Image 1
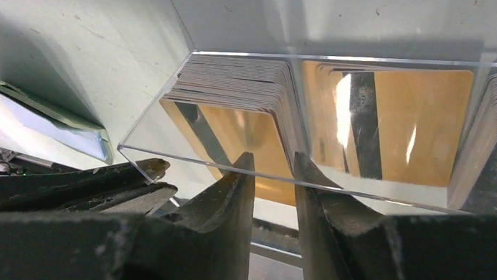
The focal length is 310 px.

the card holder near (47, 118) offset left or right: Left: 16.0 centimeters
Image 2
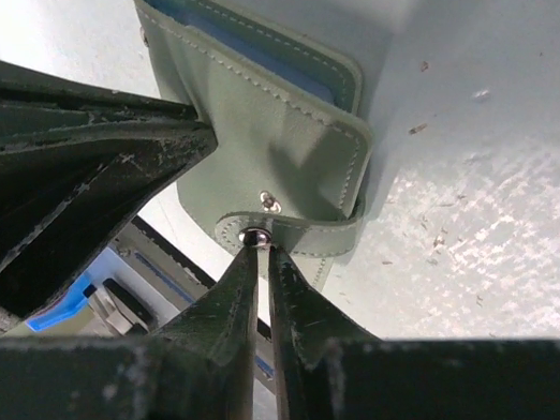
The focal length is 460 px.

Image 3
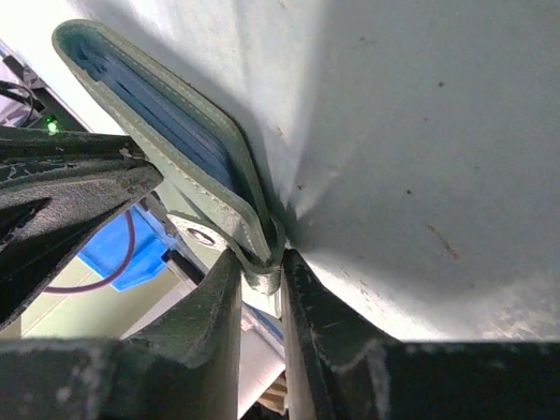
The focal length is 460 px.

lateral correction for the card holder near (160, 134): Left
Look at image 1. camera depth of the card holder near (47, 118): 21.5 centimeters
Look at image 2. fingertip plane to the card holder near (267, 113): 1.2 centimeters
